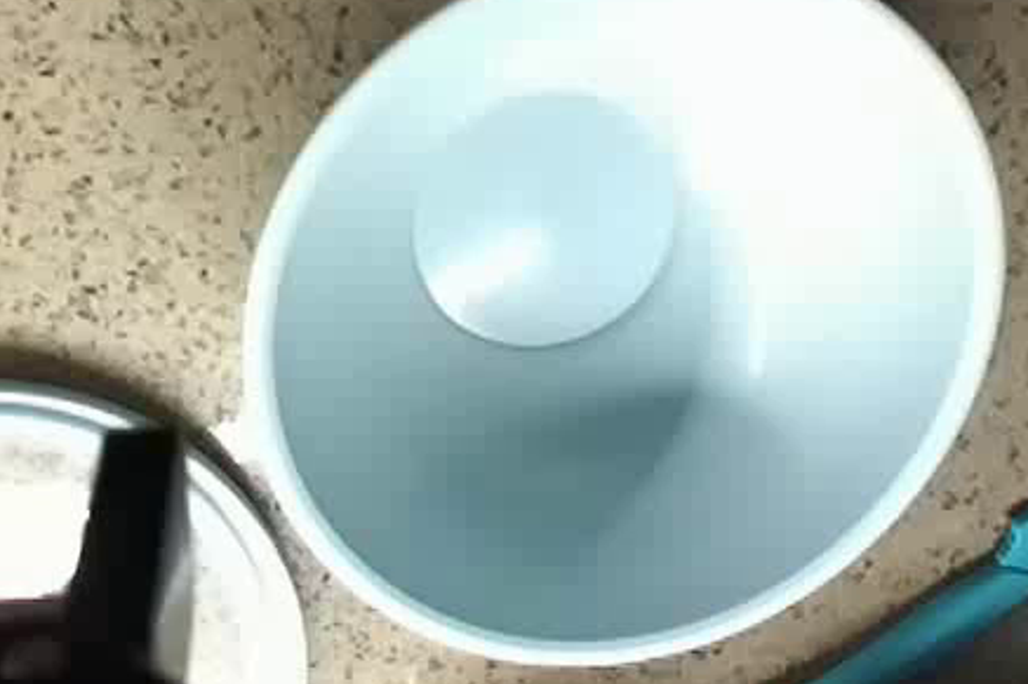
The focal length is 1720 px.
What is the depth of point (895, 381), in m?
0.445
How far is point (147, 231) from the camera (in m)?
0.460
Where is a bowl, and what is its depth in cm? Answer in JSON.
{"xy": [631, 259], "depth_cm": 48.4}
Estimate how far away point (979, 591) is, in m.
0.545
